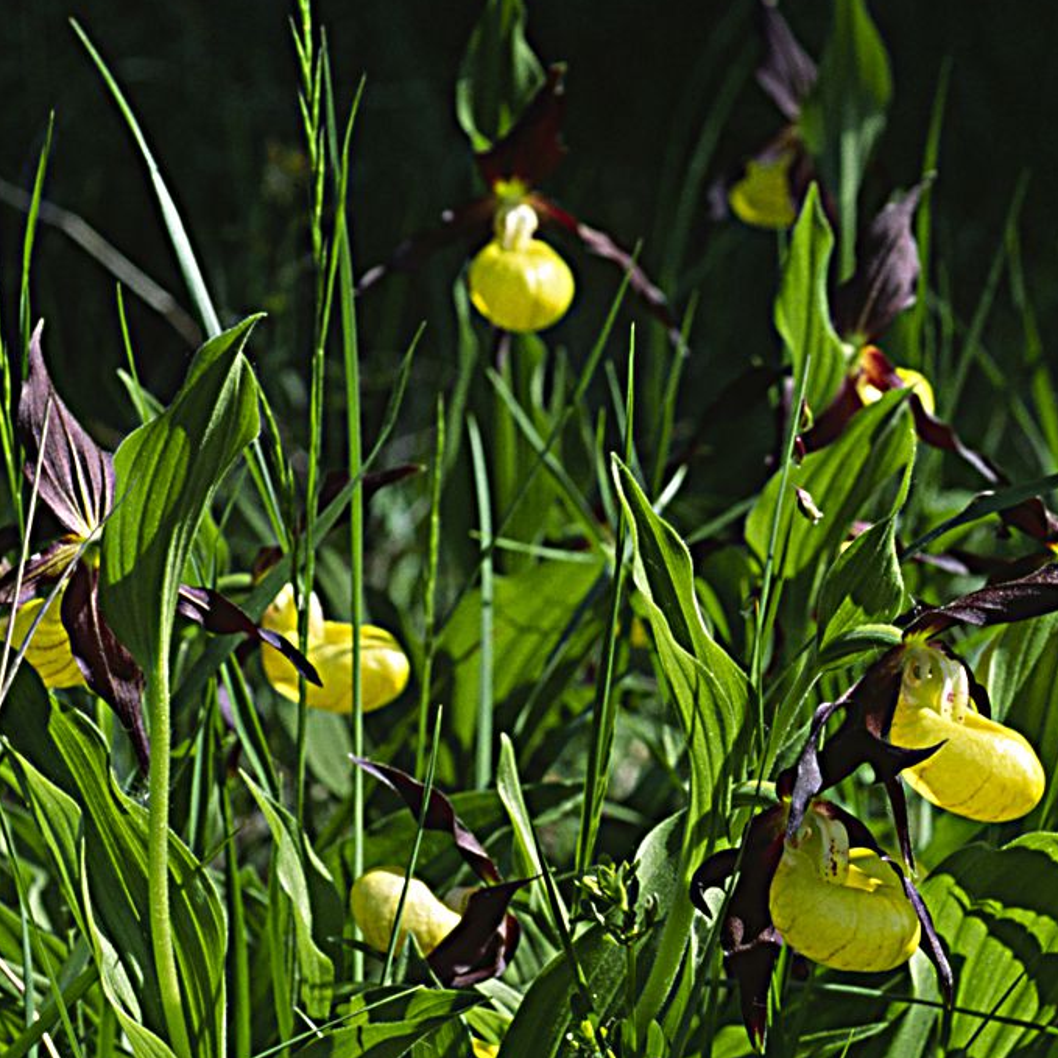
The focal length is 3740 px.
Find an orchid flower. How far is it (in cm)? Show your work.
Position in the image: (75, 572)
Opposite edges: (35, 329), (144, 765)
Size in pixels = sqrt((144 - 35)**2 + (765 - 329)**2) = 449 px
Real size ~ 8.4 cm
Depth = focal length * real size / size in pixels = 3740 * 8.4 / 449 = 70.0 cm
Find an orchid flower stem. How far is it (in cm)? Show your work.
Position in the image: (162, 828)
Opposite edges: (162, 606), (169, 1043)
Size in pixels = sqrt((169 - 162)**2 + (1043 - 606)**2) = 437 px
Real size ~ 8.1 cm
Depth = focal length * real size / size in pixels = 3740 * 8.1 / 437 = 69.3 cm
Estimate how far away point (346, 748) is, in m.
0.920
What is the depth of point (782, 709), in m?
0.680
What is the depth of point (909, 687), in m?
0.691
